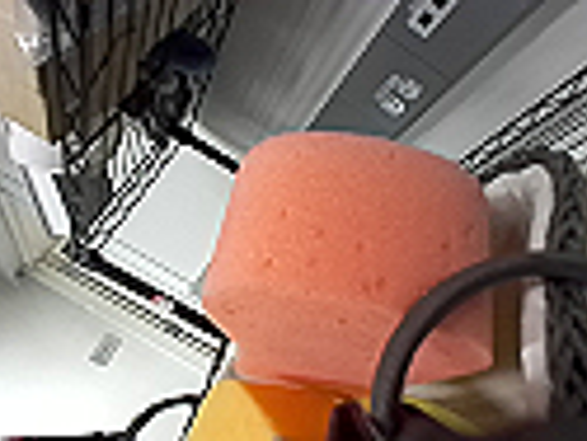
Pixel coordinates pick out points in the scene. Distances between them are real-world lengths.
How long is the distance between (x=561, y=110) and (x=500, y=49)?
116 mm

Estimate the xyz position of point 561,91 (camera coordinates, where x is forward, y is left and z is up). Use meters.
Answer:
(0.545, -0.360, 0.174)

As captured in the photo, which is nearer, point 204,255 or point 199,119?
point 199,119

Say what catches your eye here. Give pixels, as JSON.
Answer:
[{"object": "orange sponge", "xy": [349, 260]}]

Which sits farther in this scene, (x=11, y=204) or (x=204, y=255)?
(x=11, y=204)

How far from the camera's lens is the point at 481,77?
58.2 cm

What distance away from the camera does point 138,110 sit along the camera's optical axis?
23.46 inches

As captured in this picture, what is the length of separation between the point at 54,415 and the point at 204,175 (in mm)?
2313

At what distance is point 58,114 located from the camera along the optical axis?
39.7 cm

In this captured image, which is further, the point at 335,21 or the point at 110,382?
the point at 110,382

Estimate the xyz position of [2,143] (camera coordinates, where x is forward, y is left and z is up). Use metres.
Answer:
(1.326, 0.936, 0.249)

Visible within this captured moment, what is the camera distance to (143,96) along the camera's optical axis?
1.887 ft

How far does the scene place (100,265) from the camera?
706 mm

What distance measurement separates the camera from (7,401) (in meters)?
2.434

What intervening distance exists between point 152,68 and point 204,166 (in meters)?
0.480

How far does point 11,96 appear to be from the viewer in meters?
0.389

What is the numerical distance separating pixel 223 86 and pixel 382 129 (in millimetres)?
341

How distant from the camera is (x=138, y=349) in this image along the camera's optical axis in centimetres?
278.6
